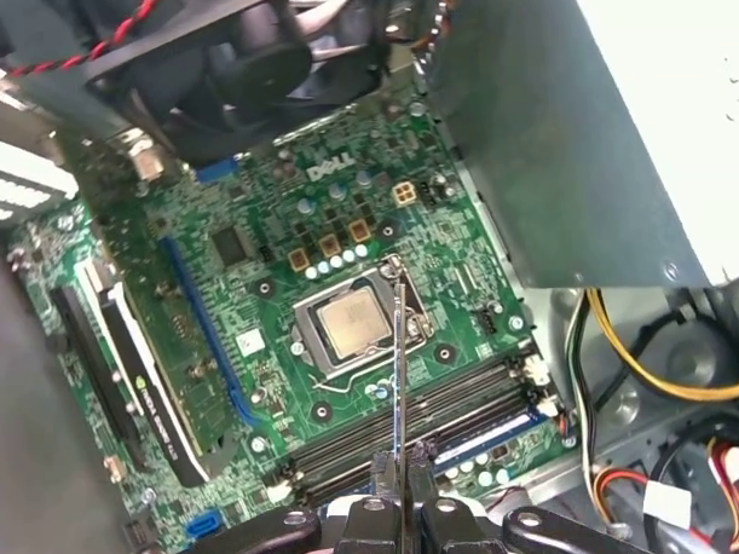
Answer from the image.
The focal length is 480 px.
shallower of the CPU socket and the surface at 697,13: surface at 697,13
